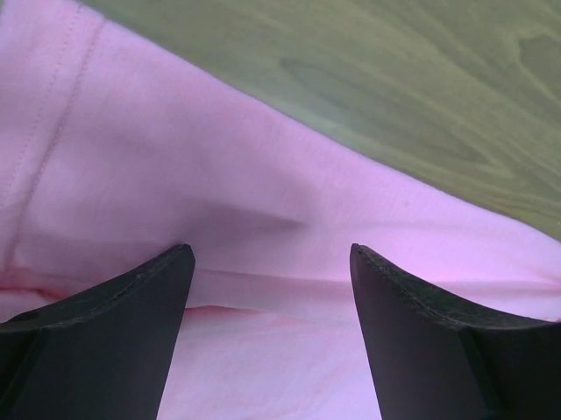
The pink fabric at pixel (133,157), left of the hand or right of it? Left
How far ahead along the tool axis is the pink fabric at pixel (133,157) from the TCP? 1.9 cm
